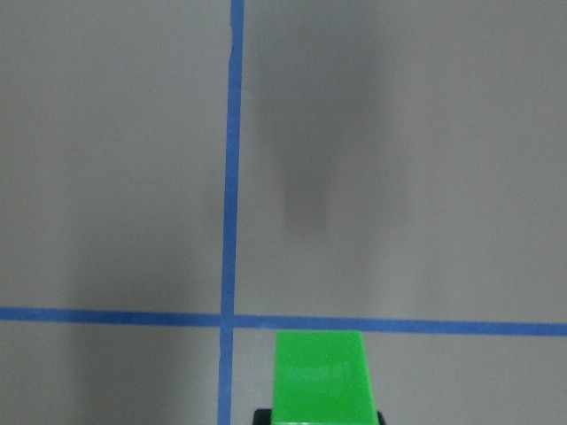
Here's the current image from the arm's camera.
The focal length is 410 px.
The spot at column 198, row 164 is 0.0 inches above the table.
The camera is 12.5 inches above the table.
